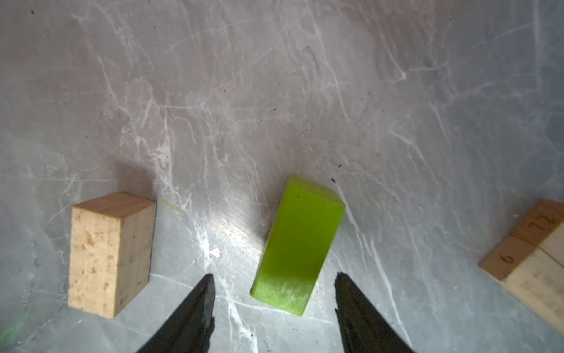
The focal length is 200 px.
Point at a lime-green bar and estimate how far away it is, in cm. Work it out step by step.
Position in the image: (312, 207)
Edges: (269, 235), (325, 256)
Span in the image = √((325 - 269)² + (256 - 235)²) = 60 px
Physical span ≈ 3.0 cm
Depth = focal length · physical span / span in the image = 200 · 3.0 / 60 = 10.0 cm
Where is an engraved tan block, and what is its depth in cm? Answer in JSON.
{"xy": [112, 227], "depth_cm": 10.7}
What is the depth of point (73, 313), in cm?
15.4
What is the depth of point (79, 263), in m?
0.112
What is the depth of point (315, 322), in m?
0.135
